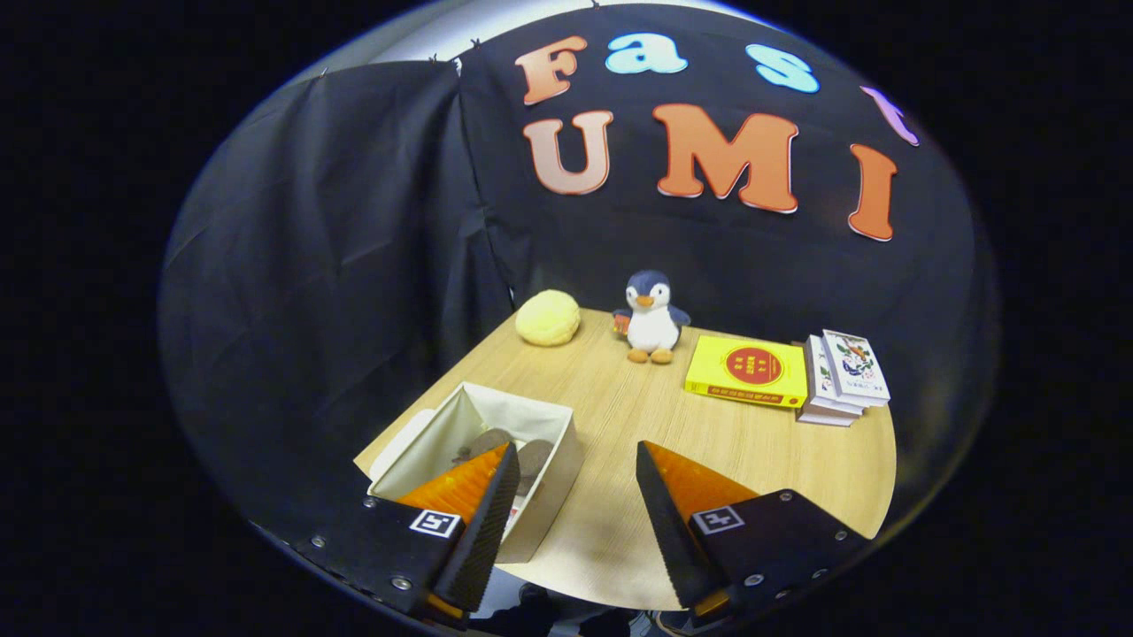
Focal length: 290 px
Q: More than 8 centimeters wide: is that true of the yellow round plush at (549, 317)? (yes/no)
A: yes
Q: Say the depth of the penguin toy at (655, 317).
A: 65.0 centimeters
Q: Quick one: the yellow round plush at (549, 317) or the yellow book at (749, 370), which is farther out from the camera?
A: the yellow round plush
